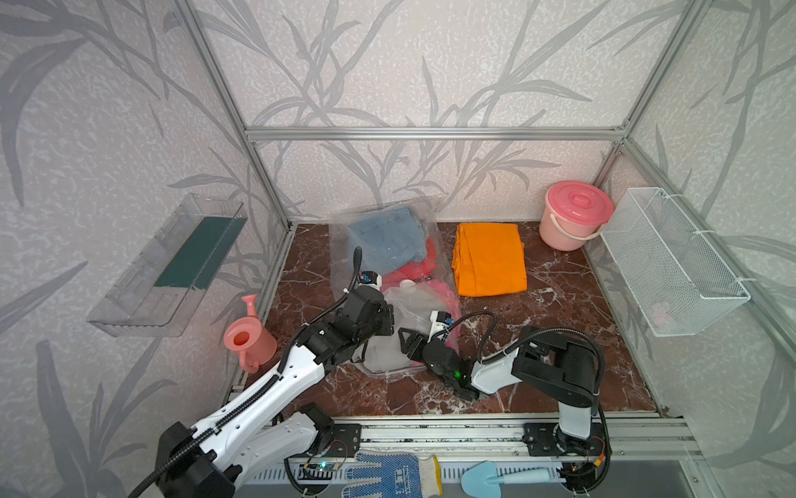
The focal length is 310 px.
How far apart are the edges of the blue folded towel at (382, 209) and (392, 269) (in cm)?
24.3
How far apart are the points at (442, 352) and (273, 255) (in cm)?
83.2
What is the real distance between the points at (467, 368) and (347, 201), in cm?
78.0
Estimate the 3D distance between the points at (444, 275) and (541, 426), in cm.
49.8
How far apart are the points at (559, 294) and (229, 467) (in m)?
0.957
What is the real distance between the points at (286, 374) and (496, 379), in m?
0.386
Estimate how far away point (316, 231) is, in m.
1.212
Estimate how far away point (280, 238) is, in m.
1.244
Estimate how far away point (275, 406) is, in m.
0.460
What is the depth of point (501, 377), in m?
0.586
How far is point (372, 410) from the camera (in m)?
0.800
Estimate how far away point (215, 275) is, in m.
0.677
